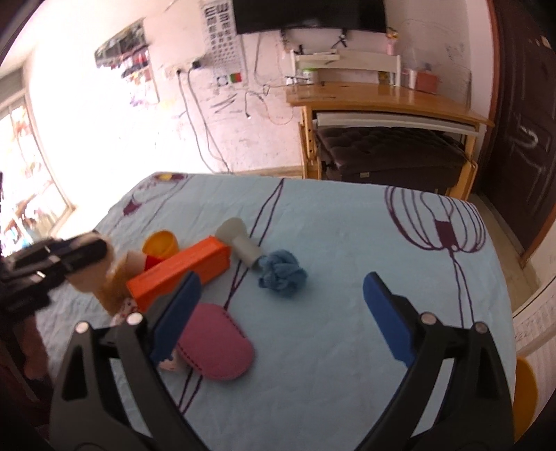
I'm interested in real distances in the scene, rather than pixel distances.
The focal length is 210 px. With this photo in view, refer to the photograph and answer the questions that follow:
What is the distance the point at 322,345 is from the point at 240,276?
9.2 centimetres

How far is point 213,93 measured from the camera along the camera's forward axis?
1.26 metres

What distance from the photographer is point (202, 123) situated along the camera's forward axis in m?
1.40

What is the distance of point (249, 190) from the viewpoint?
0.900ft

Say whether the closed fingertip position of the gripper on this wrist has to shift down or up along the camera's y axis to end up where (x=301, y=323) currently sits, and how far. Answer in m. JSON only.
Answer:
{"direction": "down", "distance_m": 0.041}

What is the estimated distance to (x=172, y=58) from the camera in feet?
3.43

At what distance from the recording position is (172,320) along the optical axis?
76 mm

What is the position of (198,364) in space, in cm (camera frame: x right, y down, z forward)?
(-5.4, 9.5, 10.8)

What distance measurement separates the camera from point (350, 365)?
11.5 cm

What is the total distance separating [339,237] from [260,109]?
1378 mm

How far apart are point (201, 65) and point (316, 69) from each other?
2.537 feet

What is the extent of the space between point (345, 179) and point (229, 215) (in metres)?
0.77

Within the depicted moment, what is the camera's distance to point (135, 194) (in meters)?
0.31

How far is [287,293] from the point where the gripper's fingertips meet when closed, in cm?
4.3

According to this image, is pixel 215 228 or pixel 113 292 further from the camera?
pixel 215 228

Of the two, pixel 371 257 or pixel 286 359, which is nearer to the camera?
pixel 286 359

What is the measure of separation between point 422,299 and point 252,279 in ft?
0.48

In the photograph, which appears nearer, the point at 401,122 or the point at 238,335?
the point at 238,335

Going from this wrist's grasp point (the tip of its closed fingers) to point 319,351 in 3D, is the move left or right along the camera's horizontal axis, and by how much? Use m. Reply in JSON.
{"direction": "right", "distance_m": 0.025}

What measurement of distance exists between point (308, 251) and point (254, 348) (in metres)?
0.10

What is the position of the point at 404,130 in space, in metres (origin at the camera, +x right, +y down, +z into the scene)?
(0.748, -0.542, 1.076)

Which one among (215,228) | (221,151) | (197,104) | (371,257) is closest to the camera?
(371,257)

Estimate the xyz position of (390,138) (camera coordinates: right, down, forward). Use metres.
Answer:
(0.581, -0.431, 0.988)

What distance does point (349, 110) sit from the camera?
0.78 m

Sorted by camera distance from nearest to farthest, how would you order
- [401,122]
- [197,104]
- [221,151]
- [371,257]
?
[371,257]
[401,122]
[197,104]
[221,151]

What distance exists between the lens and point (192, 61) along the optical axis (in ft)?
3.53

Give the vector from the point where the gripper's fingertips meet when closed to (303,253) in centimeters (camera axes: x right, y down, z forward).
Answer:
(1.8, -0.5, 6.5)
